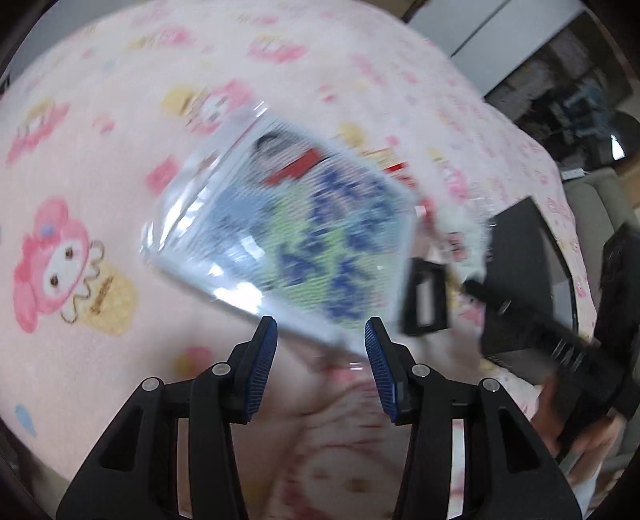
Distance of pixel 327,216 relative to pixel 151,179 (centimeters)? 14.0 centimeters.
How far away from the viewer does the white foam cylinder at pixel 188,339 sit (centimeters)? White foam cylinder not found.
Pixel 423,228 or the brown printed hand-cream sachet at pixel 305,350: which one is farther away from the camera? Not in this picture.
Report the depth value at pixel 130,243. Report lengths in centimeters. 13.1 centimeters.
